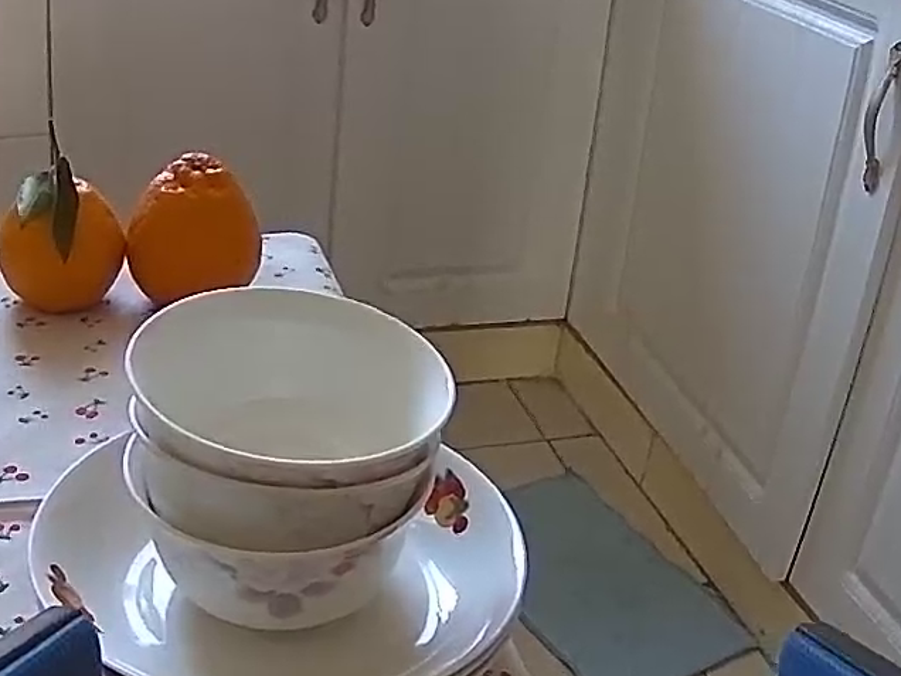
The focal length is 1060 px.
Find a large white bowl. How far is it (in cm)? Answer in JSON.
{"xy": [262, 517], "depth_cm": 31.6}
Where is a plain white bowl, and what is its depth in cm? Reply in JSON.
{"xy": [302, 389], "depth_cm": 37.7}
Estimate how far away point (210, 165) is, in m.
0.595
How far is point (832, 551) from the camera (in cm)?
104.4
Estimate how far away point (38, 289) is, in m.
0.581
